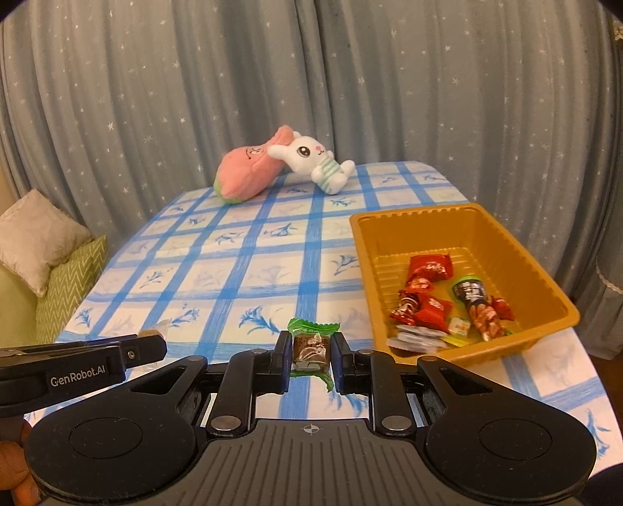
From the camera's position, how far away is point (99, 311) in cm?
42.3

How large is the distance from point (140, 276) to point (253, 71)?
27.69 inches

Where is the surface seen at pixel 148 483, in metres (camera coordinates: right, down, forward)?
(-0.028, 0.037, 0.035)

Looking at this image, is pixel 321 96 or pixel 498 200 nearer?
pixel 321 96

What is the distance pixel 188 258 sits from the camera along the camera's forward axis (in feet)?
1.699

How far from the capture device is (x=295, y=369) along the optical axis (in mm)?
126

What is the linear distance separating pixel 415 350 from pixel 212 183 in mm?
884

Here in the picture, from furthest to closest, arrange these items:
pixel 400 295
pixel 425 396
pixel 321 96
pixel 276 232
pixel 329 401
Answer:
pixel 321 96 > pixel 276 232 > pixel 400 295 > pixel 329 401 > pixel 425 396

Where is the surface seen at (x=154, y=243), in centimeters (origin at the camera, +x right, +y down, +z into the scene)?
(-35.4, -6.1, 59.7)

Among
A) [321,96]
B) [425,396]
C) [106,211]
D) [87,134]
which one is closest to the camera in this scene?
[425,396]

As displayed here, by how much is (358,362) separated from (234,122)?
91.0 cm

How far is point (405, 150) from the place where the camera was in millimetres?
837

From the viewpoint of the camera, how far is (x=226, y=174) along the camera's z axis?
2.086 feet

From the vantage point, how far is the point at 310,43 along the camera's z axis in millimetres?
633

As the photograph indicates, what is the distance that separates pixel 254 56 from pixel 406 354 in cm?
91.7

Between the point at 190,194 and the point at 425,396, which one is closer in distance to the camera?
the point at 425,396

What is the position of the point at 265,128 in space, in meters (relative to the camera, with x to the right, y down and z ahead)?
(-0.147, -0.464, 0.873)

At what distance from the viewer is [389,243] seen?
1.383ft

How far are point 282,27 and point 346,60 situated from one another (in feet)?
0.671

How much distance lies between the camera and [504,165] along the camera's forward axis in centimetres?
85.3

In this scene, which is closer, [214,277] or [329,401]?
[329,401]

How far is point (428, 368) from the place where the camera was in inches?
3.12

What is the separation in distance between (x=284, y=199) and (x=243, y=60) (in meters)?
0.507
